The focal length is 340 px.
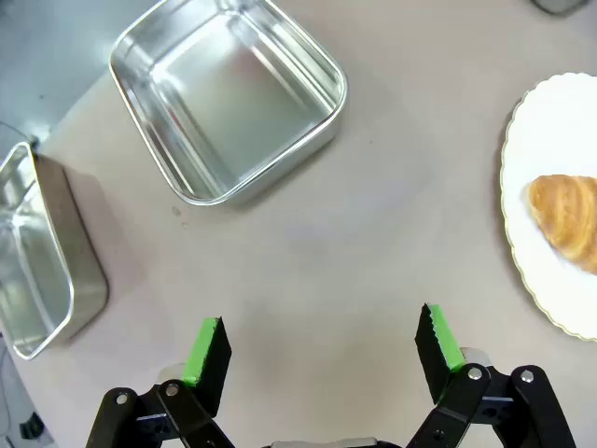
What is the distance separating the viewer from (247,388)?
239mm

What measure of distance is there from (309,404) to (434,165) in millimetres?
198

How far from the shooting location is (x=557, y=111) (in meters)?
0.202

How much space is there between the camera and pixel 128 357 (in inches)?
10.17

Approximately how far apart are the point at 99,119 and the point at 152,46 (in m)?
0.093

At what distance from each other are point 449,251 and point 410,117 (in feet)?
0.336

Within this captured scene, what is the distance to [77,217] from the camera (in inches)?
10.56

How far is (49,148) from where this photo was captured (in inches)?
11.61

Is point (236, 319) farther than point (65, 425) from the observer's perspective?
No

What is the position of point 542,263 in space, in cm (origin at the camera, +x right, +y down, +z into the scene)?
(17.5, 2.5, 19.8)

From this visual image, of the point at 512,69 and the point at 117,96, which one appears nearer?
the point at 512,69

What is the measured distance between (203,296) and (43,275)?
0.199 m

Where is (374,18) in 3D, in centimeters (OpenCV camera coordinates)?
(6.5, -17.9, 24.5)

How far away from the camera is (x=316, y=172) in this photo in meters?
0.243

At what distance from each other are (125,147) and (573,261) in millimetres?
381

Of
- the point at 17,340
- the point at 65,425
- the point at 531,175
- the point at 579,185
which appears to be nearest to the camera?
the point at 579,185

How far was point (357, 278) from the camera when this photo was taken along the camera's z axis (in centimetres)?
23.2

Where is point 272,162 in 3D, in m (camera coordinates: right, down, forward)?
(-0.016, -0.040, 0.203)

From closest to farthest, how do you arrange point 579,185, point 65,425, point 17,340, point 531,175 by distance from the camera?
point 579,185
point 531,175
point 17,340
point 65,425

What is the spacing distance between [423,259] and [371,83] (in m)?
0.137

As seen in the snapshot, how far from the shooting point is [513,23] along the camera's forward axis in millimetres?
223

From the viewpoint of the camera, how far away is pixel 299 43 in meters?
0.225

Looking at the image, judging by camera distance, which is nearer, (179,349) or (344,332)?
(344,332)
